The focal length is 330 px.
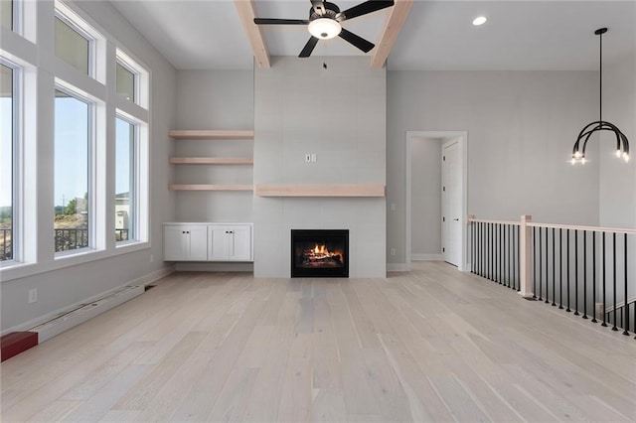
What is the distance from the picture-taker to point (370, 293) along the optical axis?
424 cm

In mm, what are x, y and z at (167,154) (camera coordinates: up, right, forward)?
(937, -2467, 5445)

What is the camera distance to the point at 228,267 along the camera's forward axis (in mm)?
5734

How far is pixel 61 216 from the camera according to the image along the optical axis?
10.9 feet

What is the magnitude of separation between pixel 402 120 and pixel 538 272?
3.57m

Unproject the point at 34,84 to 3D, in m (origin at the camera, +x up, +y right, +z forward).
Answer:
(1.09, -2.44, 2.86)

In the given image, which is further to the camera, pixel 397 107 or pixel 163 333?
pixel 397 107

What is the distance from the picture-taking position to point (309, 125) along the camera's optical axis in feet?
17.2

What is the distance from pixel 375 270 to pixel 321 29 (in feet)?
11.6

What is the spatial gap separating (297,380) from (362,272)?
3311mm

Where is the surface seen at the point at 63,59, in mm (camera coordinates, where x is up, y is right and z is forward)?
(1517, -2535, 3305)

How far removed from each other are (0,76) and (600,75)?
7504mm

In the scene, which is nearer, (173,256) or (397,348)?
(397,348)

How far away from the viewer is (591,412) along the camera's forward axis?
171 cm

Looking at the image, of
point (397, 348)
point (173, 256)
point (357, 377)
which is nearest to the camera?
point (357, 377)

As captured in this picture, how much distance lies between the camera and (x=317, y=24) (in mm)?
2902

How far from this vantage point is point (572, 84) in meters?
5.80

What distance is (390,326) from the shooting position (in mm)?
3002

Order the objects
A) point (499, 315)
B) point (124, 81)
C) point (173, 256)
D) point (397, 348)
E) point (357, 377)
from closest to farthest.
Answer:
point (357, 377) → point (397, 348) → point (499, 315) → point (124, 81) → point (173, 256)

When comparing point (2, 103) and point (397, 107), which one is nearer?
point (2, 103)

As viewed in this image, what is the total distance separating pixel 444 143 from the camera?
274 inches

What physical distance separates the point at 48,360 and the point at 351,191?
3.86 m

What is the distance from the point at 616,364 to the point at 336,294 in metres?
2.64
